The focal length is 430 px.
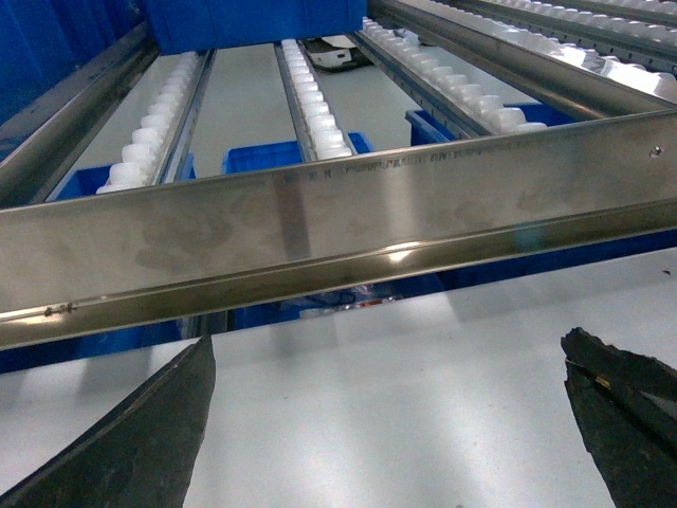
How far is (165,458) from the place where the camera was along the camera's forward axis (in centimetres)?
8.1

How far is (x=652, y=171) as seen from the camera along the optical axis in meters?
0.286

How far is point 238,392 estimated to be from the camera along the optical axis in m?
0.336

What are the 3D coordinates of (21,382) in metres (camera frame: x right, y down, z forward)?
(-0.269, 0.098, 0.355)

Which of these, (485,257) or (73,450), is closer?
(73,450)

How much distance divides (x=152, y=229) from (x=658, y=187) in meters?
0.328

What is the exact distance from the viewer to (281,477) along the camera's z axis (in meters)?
0.291

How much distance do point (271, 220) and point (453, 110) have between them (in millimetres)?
255

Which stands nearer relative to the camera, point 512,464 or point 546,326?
point 512,464

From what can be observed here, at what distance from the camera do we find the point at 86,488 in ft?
0.211

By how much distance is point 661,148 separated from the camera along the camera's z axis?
0.903 ft

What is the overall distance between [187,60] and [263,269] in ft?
1.617

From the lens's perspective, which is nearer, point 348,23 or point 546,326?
point 546,326

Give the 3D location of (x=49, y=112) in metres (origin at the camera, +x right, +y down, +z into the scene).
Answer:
(-0.263, -0.134, 0.378)

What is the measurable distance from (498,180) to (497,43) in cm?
34.5

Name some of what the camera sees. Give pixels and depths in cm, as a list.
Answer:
- steel rail [339,227]: 26.5 cm

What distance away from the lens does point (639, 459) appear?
76mm

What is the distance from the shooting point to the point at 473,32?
1.882ft
